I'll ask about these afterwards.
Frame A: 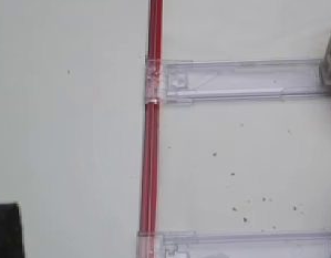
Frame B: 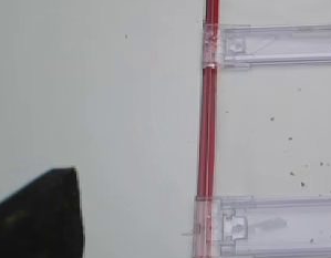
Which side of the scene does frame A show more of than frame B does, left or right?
Right

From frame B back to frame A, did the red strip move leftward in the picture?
Yes

